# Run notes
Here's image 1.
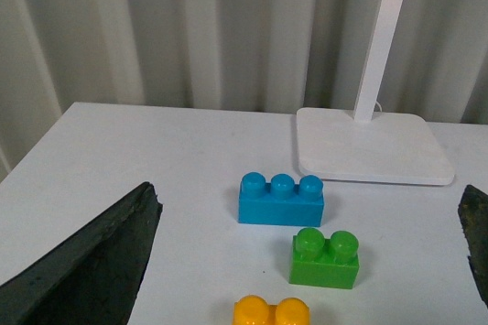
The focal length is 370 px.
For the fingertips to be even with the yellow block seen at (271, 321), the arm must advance 0.093 m.
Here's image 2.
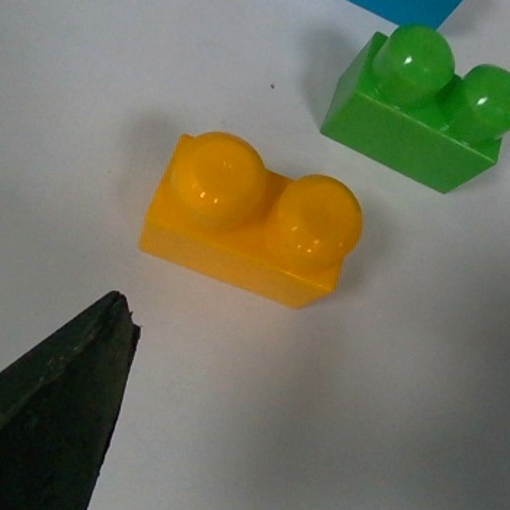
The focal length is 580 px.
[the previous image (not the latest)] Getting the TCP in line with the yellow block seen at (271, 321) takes 0.009 m left and 0.209 m down.
